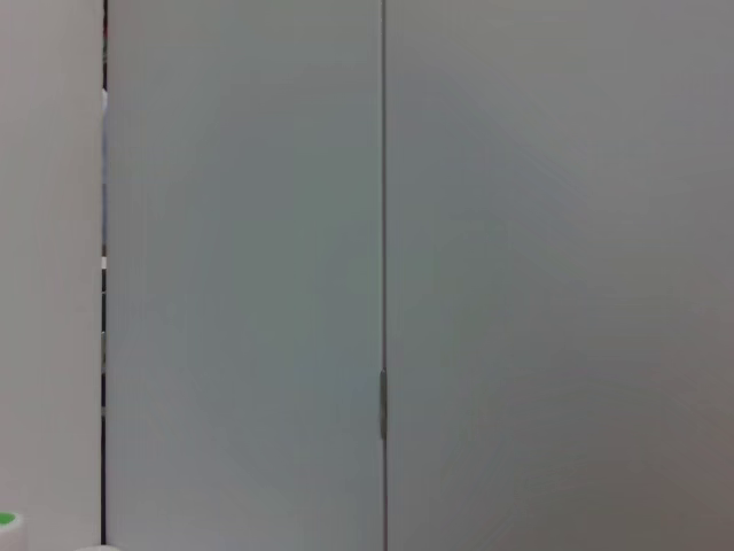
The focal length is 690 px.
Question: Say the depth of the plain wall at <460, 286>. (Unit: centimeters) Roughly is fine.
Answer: 45cm

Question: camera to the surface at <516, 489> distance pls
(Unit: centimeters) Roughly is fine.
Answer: 42cm

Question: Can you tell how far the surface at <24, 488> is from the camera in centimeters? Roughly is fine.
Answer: 70cm

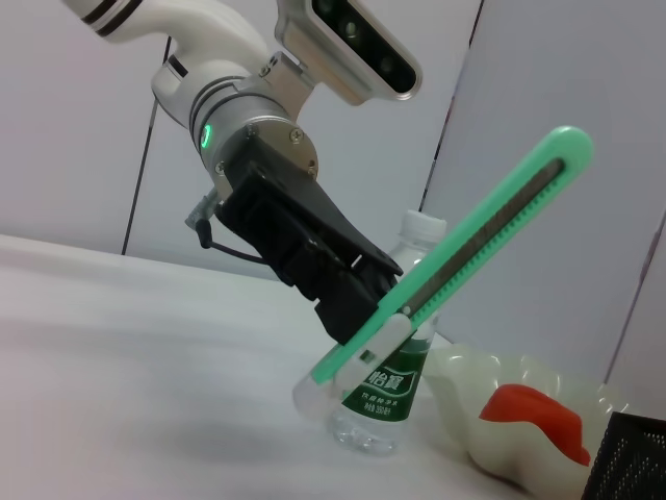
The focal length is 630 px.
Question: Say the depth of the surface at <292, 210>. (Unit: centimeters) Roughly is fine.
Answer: 29cm

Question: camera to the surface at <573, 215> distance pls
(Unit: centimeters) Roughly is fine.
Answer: 69cm

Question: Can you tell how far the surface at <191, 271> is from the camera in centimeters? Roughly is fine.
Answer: 82cm

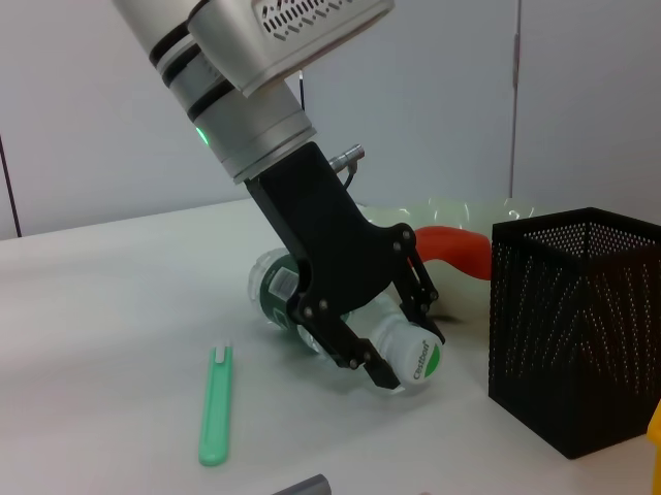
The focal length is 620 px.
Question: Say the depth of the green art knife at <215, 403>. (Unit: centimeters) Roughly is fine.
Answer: 38cm

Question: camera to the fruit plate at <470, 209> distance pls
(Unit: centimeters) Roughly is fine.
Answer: 62cm

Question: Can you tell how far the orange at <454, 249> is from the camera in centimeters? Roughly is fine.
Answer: 47cm

